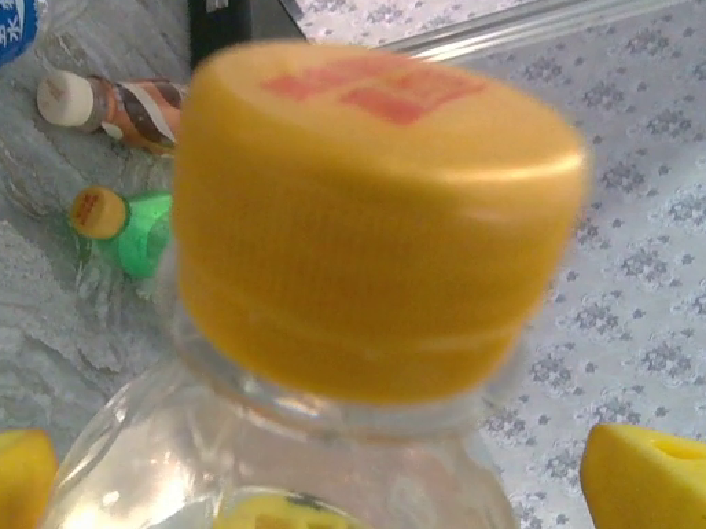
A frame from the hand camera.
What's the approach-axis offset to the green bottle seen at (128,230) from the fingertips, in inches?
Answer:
9.5in
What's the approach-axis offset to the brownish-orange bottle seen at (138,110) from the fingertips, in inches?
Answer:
11.8in
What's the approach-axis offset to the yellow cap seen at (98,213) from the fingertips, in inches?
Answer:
8.9in
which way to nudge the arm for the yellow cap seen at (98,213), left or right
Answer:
left
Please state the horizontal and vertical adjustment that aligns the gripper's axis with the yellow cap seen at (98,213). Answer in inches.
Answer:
left: 5.0in and down: 1.7in
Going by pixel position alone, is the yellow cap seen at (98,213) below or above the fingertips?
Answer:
above
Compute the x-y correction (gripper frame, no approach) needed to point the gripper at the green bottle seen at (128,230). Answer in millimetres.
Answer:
left: 116mm and down: 60mm
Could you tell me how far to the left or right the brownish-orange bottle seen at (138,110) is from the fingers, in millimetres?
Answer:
left: 120mm
